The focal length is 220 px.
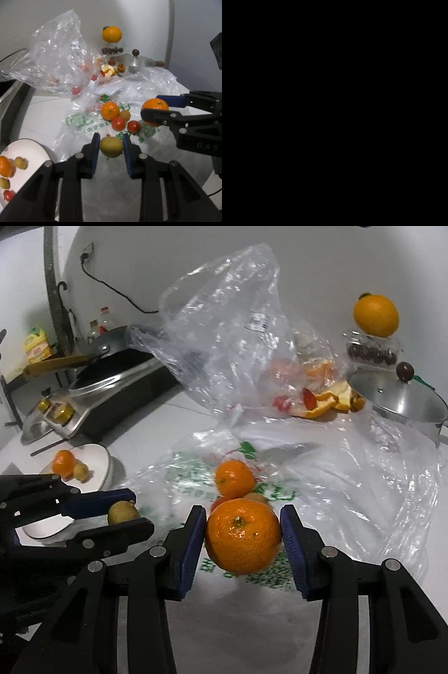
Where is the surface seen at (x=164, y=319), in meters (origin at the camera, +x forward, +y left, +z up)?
(0.274, 0.091, 0.193)

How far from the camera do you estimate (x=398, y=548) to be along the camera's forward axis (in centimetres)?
9.8

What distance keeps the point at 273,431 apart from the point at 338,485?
8.5cm

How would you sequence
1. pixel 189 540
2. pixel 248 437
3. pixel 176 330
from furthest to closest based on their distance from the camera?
pixel 176 330 > pixel 248 437 > pixel 189 540

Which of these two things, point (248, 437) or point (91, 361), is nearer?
point (248, 437)

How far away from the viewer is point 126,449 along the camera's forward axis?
13.01 inches

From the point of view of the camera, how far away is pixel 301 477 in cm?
19.9

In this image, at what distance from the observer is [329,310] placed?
0.402 meters

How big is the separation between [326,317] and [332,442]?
0.438m

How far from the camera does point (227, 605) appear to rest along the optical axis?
0.459 ft

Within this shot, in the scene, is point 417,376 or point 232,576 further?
point 417,376

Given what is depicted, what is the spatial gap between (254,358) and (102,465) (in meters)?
0.264

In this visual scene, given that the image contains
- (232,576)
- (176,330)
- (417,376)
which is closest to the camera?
(232,576)

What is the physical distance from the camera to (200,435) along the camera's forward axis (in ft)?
0.883

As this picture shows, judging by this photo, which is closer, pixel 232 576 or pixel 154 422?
pixel 232 576

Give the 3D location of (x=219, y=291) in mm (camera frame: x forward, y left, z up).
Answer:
(253, 11, 226)

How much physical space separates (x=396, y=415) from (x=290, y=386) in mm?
156

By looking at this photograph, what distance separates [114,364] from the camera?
0.414 m

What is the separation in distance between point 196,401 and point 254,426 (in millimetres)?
224

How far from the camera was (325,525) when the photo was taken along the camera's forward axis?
6.78 inches

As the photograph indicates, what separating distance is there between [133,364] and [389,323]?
0.507 meters

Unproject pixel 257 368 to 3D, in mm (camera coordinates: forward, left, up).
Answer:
(291, -46, 116)

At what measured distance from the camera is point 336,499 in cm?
17.4
